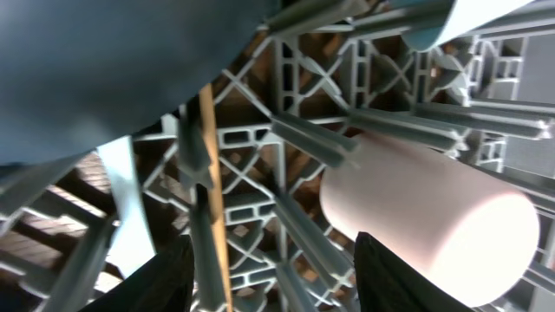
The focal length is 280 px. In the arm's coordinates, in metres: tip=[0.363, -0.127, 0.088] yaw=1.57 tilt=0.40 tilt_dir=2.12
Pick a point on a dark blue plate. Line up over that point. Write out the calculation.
Dark blue plate: pixel (104, 70)
Where the gripper would land: (231, 186)
Offset right in the picture: about -0.043 m
Offset up in the picture: about 0.060 m
Picture right, in the arm's axes = (cos(yaw), sin(yaw)) = (cos(1.57), sin(1.57)) = (0.001, 1.000)
Picture up, in the arm's axes = (-sin(yaw), cos(yaw)) = (-1.000, 0.001)
Move = offset right * picture right + offset up * picture up = -0.043 * (0.001, 1.000) + 0.060 * (-1.000, 0.001) = (-0.060, -0.043) m
Target = tip + move = (0.363, -0.127) + (-0.060, -0.043) = (0.303, -0.170) m
Length of the move = sqrt((-0.060)^2 + (-0.043)^2) = 0.074 m
Lined up to begin with (within 0.02 m)? 0.074 >= 0.02, so no
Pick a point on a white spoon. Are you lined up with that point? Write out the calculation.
White spoon: pixel (121, 199)
Where the gripper would land: (231, 186)
Offset right in the picture: about -0.056 m
Offset up in the picture: about 0.003 m
Picture right, in the arm's axes = (cos(yaw), sin(yaw)) = (cos(1.57), sin(1.57)) = (0.001, 1.000)
Picture up, in the arm's axes = (-sin(yaw), cos(yaw)) = (-1.000, 0.001)
Move = offset right * picture right + offset up * picture up = -0.056 * (0.001, 1.000) + 0.003 * (-1.000, 0.001) = (-0.003, -0.056) m
Target = tip + move = (0.363, -0.127) + (-0.003, -0.056) = (0.360, -0.183) m
Length of the move = sqrt((-0.003)^2 + (-0.056)^2) = 0.056 m
Lined up (within 0.02 m)? 0.056 >= 0.02, so no
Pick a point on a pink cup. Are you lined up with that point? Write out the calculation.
Pink cup: pixel (425, 209)
Where the gripper would land: (231, 186)
Offset right in the picture: about 0.069 m
Offset up in the picture: about 0.006 m, after correcting for the viewing angle (in raw pixels, the point is below the landing spot)
Picture right, in the arm's axes = (cos(yaw), sin(yaw)) = (cos(1.57), sin(1.57)) = (0.001, 1.000)
Picture up, in the arm's axes = (-sin(yaw), cos(yaw)) = (-1.000, 0.001)
Move = offset right * picture right + offset up * picture up = 0.069 * (0.001, 1.000) + 0.006 * (-1.000, 0.001) = (-0.006, 0.069) m
Target = tip + move = (0.363, -0.127) + (-0.006, 0.069) = (0.357, -0.058) m
Length of the move = sqrt((-0.006)^2 + 0.069^2) = 0.069 m
Lined up (within 0.02 m)? 0.069 >= 0.02, so no
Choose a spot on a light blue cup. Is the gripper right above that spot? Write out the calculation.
Light blue cup: pixel (452, 17)
Where the gripper would land: (231, 186)
Offset right in the picture: about 0.059 m
Offset up in the picture: about 0.078 m
Picture right, in the arm's axes = (cos(yaw), sin(yaw)) = (cos(1.57), sin(1.57)) = (0.001, 1.000)
Picture up, in the arm's axes = (-sin(yaw), cos(yaw)) = (-1.000, 0.001)
Move = offset right * picture right + offset up * picture up = 0.059 * (0.001, 1.000) + 0.078 * (-1.000, 0.001) = (-0.078, 0.059) m
Target = tip + move = (0.363, -0.127) + (-0.078, 0.059) = (0.285, -0.068) m
Length of the move = sqrt((-0.078)^2 + 0.059^2) = 0.098 m
Lined up (within 0.02 m)? 0.098 >= 0.02, so no
